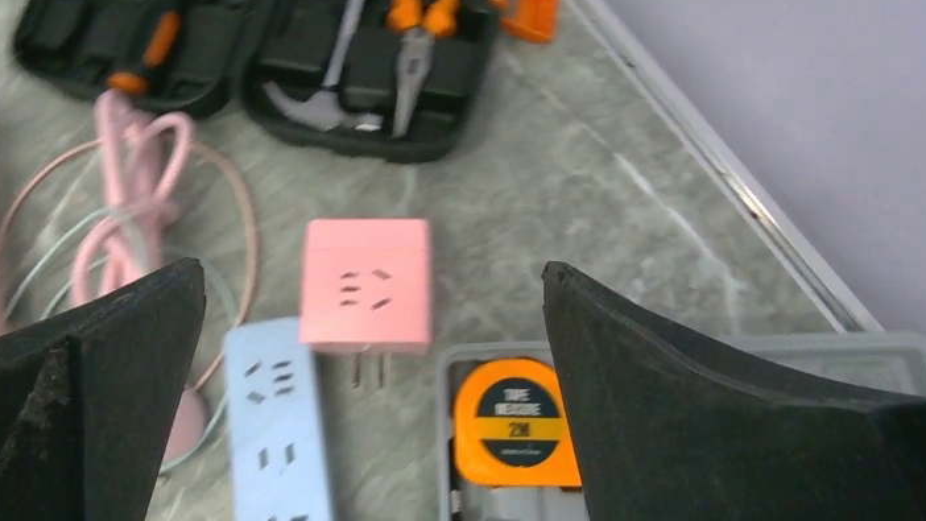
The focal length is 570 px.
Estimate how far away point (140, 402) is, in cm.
11.3
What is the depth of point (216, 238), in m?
0.34
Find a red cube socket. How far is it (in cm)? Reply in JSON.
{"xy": [364, 269], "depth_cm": 26.9}
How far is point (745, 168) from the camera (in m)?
0.36
